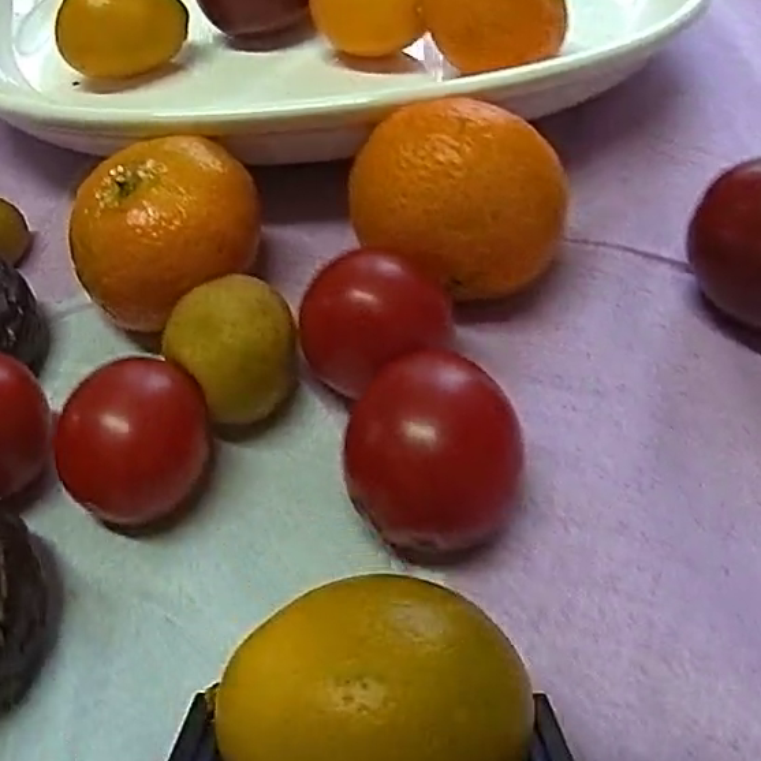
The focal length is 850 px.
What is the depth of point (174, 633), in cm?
14.3
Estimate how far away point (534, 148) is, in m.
0.154
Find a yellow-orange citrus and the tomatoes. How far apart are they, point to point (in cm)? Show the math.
Yellow-orange citrus: at (373, 712), depth ~ 9.6 cm
Tomatoes: at (432, 450), depth ~ 13.0 cm
Difference in the image plane ~ 3.4 cm
Depth difference = 13.0 - 9.6 = 3.4 cm
Total distance = sqrt(difference in the image plane**2 + depth difference**2) = sqrt(3.4**2 + 3.4**2) = 4.8 cm
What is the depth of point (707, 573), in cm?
14.1
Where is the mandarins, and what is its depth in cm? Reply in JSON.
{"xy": [459, 197], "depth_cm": 15.3}
